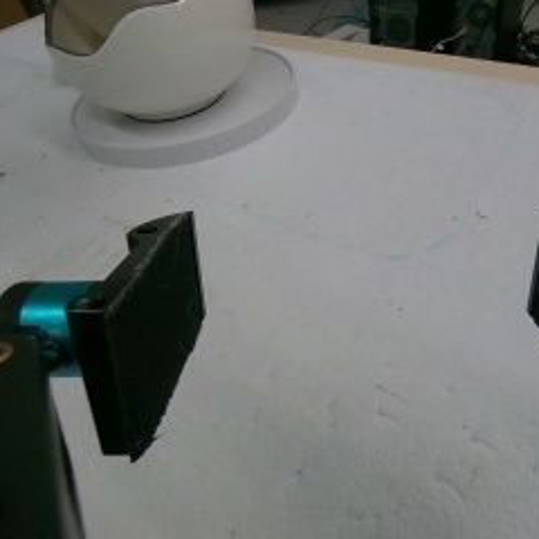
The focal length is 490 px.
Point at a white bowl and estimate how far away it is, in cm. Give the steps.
Position in the image: (171, 57)
Endpoints: (67, 79), (251, 45)
Span in the image = √((251 - 67)² + (79 - 45)²) = 187 px
Actual span ≈ 11.6 cm
Distance = focal length · actual span / span in the image = 490 · 11.6 / 187 = 30.4 cm
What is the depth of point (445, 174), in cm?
27.9
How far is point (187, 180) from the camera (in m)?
0.302
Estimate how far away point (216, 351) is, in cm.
20.7
